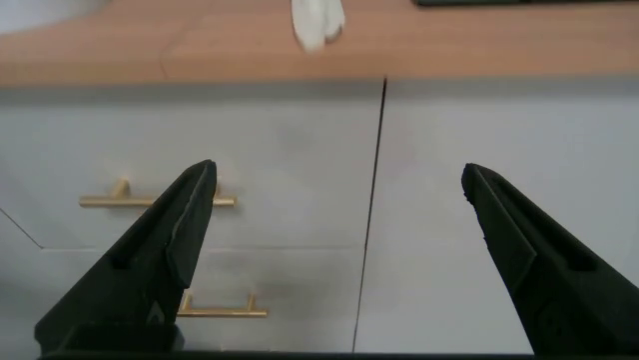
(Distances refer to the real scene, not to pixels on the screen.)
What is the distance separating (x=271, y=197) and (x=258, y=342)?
403 millimetres

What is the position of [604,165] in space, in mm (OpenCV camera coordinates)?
(264, -14, 296)

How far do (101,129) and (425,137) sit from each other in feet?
0.873

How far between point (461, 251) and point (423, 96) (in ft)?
0.767

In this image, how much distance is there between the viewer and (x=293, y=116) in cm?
25.7

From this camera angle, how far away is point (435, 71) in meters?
0.219

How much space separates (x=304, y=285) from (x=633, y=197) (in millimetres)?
382

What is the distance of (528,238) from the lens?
0.292 feet

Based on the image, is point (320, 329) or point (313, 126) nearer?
point (313, 126)

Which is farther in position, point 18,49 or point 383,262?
point 383,262

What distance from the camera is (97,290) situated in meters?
0.070

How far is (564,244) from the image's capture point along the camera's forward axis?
8.4 centimetres

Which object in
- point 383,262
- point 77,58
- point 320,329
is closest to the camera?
point 77,58

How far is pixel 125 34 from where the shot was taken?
0.237 m

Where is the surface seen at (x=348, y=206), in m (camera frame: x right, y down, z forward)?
(0.032, 0.027, 0.337)

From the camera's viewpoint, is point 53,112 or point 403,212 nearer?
point 53,112

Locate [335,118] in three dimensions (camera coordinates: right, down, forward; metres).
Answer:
(0.014, -0.049, 0.260)

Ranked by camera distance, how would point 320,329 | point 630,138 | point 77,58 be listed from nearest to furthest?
1. point 77,58
2. point 630,138
3. point 320,329

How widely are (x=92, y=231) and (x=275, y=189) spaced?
216 mm

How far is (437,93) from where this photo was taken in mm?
244

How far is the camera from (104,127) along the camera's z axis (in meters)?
0.259

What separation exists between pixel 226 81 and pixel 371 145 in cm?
13.1

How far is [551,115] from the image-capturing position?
25.7 cm
